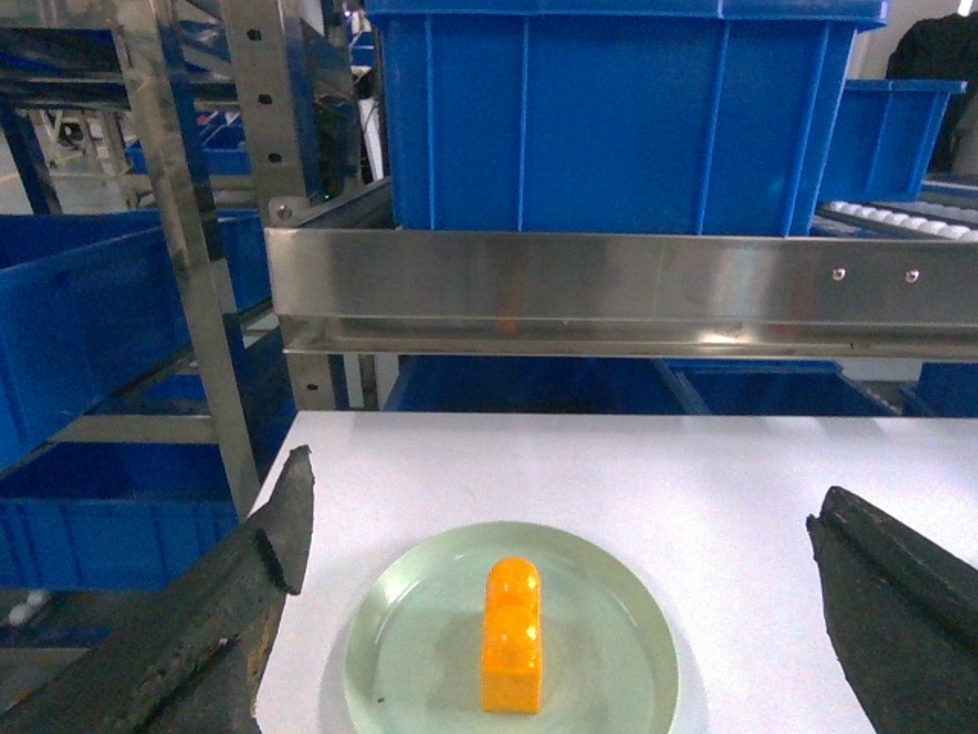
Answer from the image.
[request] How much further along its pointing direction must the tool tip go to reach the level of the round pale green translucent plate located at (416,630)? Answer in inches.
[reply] The round pale green translucent plate located at (416,630): 6.6 inches.
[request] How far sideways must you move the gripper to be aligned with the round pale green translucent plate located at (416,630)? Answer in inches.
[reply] Roughly 2.3 inches left.
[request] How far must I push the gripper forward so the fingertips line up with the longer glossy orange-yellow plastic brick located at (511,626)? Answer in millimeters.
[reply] 131 millimeters.
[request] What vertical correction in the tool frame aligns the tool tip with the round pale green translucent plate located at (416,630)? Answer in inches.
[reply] The TCP, moving up or down in gripper coordinates to center on the round pale green translucent plate located at (416,630), needs to go 9.7 inches down.
